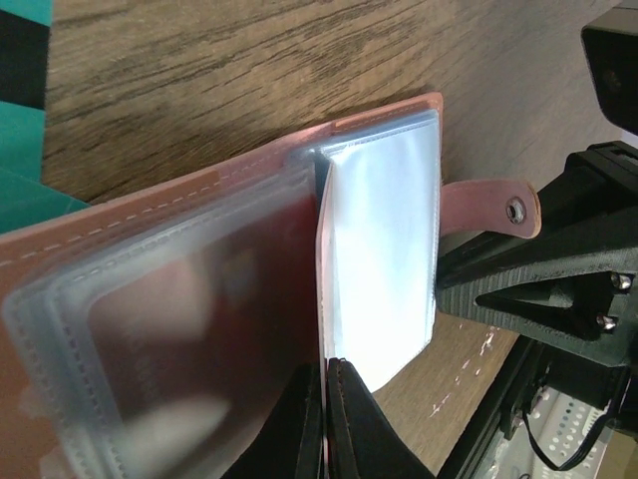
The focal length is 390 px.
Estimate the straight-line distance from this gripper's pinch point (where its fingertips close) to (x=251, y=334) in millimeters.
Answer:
22

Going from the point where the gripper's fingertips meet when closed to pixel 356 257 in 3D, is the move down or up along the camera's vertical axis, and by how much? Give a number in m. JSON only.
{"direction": "up", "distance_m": 0.030}

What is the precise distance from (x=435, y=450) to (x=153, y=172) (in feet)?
0.863

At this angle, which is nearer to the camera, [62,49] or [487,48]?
[62,49]

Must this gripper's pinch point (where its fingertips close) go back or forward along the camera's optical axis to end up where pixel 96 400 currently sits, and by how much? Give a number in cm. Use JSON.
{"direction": "back", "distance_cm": 2.1}

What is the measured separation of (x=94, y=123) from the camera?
6.7 cm

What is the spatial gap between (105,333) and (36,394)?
0.014 meters

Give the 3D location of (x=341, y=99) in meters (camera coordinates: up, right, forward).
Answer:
(0.040, 0.005, 0.110)

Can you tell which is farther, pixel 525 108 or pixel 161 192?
pixel 525 108

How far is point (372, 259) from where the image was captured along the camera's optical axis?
123 mm

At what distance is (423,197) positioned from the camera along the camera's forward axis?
134 millimetres

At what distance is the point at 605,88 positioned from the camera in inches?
5.82

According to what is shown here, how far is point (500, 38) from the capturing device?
17.3 cm

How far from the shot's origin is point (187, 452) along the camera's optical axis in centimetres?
9.3

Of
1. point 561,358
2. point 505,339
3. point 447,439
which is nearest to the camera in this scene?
point 447,439

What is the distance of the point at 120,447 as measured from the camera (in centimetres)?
8.0

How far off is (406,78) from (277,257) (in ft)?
0.251

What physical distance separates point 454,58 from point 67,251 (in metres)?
0.144

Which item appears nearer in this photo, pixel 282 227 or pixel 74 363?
pixel 74 363

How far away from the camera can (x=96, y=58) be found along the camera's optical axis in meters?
0.065

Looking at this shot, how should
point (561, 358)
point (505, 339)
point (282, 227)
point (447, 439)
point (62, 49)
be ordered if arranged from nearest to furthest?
point (62, 49), point (282, 227), point (447, 439), point (505, 339), point (561, 358)

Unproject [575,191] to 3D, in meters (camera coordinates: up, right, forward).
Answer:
(0.021, 0.103, 0.157)

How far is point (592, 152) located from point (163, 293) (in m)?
0.188

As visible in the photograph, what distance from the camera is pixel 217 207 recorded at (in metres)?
0.083

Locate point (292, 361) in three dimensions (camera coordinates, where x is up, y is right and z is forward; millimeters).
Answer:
(-34, -9, 112)

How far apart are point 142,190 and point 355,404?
5.7 cm

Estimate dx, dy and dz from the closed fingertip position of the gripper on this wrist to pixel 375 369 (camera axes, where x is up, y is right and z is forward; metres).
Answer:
(-0.012, 0.018, 0.047)
